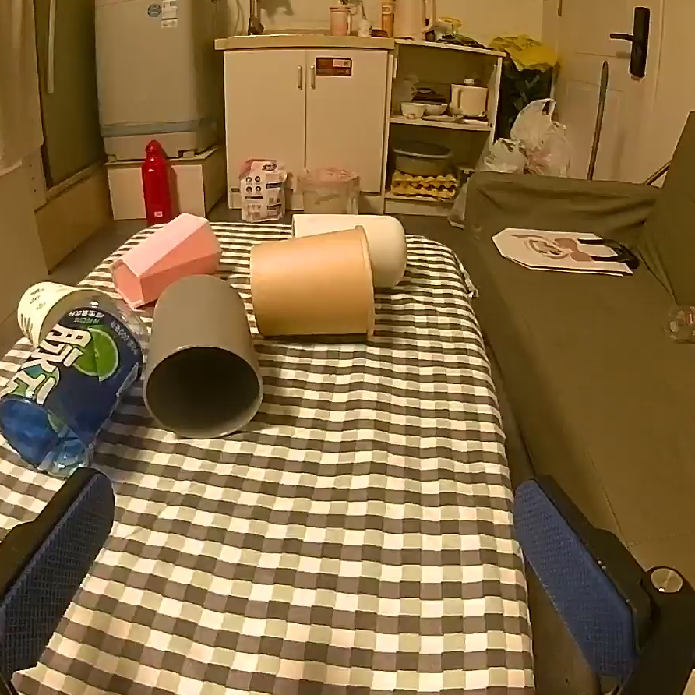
the grey cup at [201, 379] distance from lens = 12.8 in
real distance the grey cup at [201, 379] to the brown paper cup at [309, 284] = 4.0 in
the brown paper cup at [309, 284] width, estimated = 3.4 in
width across the grey cup at [201, 379] = 2.4 in
